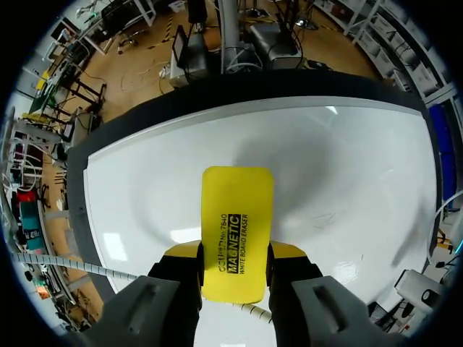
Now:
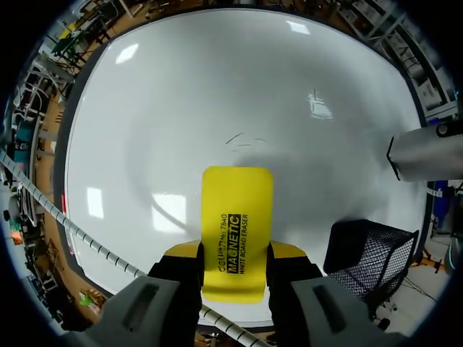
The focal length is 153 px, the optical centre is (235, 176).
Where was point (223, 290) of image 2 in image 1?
moved
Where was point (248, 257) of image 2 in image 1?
moved
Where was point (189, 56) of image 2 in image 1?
hidden
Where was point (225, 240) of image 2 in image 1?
moved
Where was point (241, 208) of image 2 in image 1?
moved
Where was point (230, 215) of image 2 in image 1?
moved
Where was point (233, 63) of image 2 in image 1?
hidden
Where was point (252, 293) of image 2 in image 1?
moved
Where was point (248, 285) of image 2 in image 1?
moved
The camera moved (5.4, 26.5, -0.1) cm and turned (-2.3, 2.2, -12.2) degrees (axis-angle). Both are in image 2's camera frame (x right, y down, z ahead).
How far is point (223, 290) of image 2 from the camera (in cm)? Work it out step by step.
Match in image 1: it moved, so can't triangulate
Estimated depth ≈ 8.6 cm
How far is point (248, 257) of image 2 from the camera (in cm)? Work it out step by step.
Match in image 1: it moved, so can't triangulate
Estimated depth ≈ 8.9 cm
